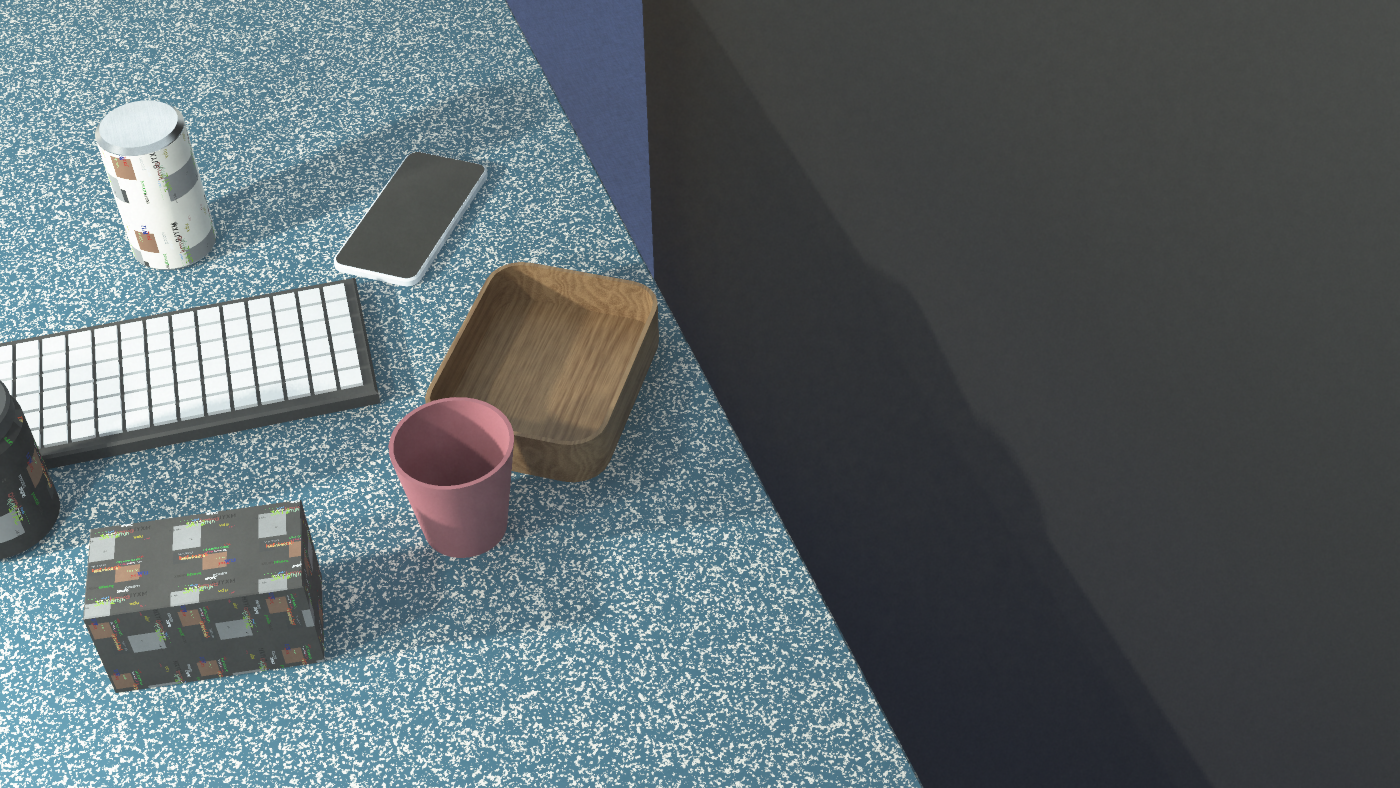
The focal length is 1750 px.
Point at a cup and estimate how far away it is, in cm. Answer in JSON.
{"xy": [456, 458], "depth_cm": 119.4}
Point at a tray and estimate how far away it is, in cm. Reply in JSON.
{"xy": [555, 363], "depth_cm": 130.3}
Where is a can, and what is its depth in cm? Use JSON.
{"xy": [156, 184], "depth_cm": 132.0}
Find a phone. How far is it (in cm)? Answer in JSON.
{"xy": [411, 219], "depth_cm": 141.2}
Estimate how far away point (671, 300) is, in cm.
220.3
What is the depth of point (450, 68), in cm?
156.9
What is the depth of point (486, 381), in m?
1.290
